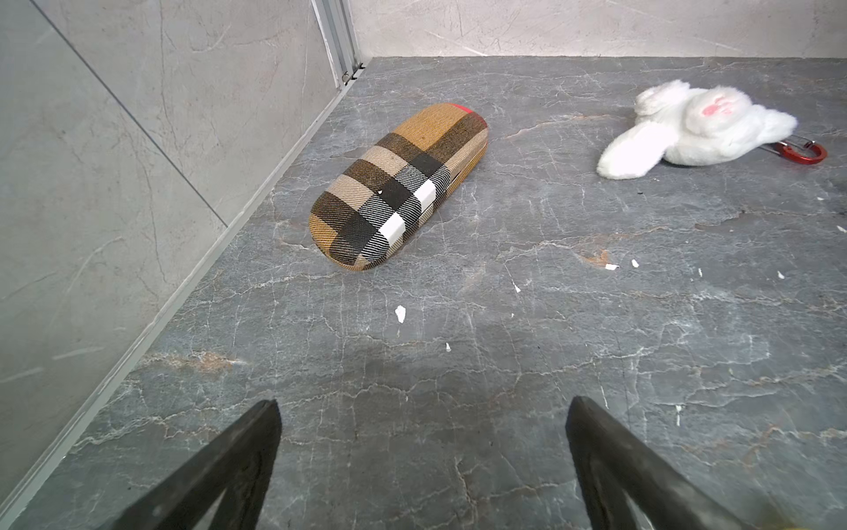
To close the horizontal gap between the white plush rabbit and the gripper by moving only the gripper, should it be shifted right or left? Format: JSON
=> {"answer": "right"}
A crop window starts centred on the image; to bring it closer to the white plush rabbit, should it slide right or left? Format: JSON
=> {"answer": "right"}
